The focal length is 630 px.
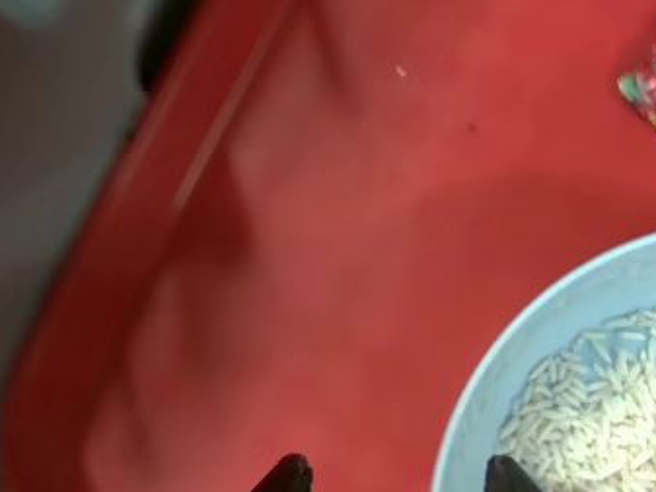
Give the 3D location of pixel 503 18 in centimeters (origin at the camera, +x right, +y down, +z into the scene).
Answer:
(4.8, -6.2, 16.9)

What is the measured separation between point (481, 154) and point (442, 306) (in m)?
0.042

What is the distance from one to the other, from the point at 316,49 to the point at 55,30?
2.66 inches

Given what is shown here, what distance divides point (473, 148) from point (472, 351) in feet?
0.177

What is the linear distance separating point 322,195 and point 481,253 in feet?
0.151

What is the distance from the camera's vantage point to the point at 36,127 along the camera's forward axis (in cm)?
14.7

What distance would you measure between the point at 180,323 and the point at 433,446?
76 millimetres

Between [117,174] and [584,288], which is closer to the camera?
[584,288]

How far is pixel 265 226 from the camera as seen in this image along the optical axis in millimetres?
176

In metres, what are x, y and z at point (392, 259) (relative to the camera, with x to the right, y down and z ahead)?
(0.018, 0.004, 0.168)

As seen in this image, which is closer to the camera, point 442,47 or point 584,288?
point 584,288

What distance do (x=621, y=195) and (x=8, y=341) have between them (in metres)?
0.163

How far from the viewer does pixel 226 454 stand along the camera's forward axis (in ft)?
0.565

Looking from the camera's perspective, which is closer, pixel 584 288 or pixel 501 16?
pixel 584 288

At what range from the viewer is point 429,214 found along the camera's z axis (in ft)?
0.550

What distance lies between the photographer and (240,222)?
178 millimetres

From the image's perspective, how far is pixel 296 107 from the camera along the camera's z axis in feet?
0.585

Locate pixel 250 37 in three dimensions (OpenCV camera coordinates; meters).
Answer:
(-0.021, -0.058, 0.179)

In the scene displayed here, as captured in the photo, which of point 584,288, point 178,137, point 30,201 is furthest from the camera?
point 178,137

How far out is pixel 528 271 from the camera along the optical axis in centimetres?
16.1

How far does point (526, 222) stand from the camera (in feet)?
0.532

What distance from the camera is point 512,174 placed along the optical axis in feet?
0.539

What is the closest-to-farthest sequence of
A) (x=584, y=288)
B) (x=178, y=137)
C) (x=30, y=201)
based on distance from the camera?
(x=584, y=288) < (x=30, y=201) < (x=178, y=137)
